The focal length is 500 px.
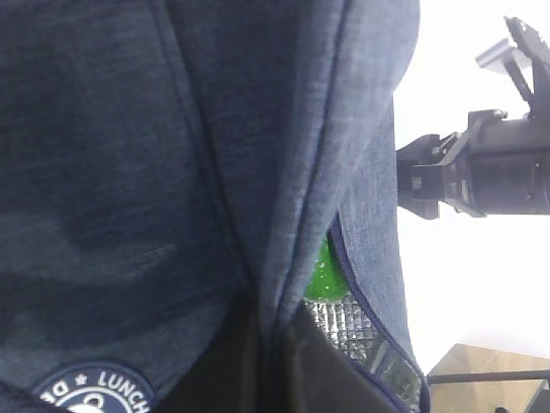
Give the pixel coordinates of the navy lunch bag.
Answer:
[89, 173]

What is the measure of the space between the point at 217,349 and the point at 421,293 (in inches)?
15.83

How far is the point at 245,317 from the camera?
101 millimetres

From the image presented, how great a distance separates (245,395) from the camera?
0.077m

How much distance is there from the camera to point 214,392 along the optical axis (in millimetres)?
77

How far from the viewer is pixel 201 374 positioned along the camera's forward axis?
82 mm

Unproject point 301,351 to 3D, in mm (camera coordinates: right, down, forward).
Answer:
(5, 26, 90)

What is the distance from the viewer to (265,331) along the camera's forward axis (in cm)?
10.2

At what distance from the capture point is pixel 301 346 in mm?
91

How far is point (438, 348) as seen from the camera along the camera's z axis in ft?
1.607

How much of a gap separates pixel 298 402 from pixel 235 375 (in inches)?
0.48

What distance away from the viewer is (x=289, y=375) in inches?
3.32

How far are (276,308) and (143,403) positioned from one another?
61 mm

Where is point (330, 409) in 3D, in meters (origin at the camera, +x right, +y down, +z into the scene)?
(0.008, 0.029, 0.072)
